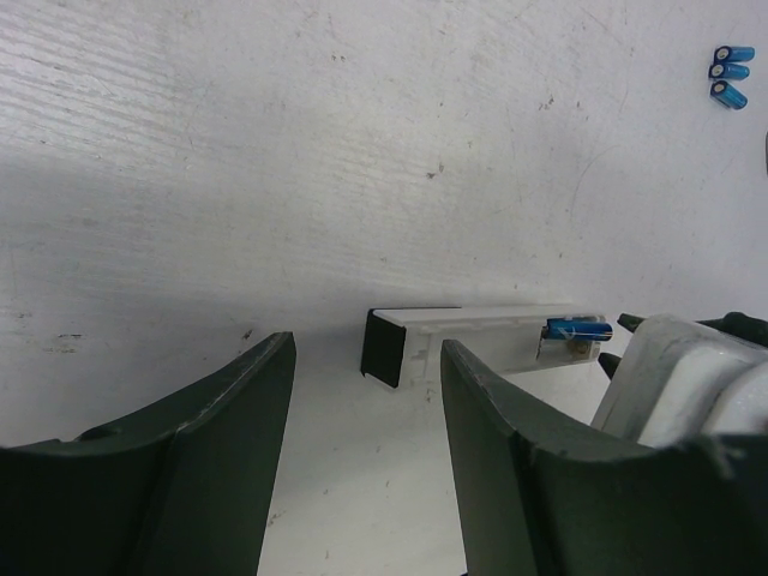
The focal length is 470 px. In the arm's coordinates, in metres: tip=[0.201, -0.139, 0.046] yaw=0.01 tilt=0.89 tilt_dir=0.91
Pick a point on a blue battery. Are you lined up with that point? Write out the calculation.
Blue battery: pixel (724, 93)
Going straight down, the gripper lands at: (311, 321)
Error right in the picture: about 0.317 m
Error up in the picture: about 0.115 m
Picture right, in the arm's axes = (cos(yaw), sin(yaw)) = (cos(0.01), sin(0.01)) = (1.000, 0.010)
Picture up, in the arm's axes = (-sin(yaw), cos(yaw)) = (-0.010, 1.000)
Move = error right * picture right + error up * picture up = 0.317 * (1.000, 0.010) + 0.115 * (-0.010, 1.000) = (0.316, 0.118) m
Goal = tip + move = (0.201, -0.139) + (0.316, 0.118) = (0.517, -0.021) m
Distance to move = sqrt(0.316^2 + 0.118^2) = 0.337 m
Lined up (within 0.02 m)? 0.337 >= 0.02, so no
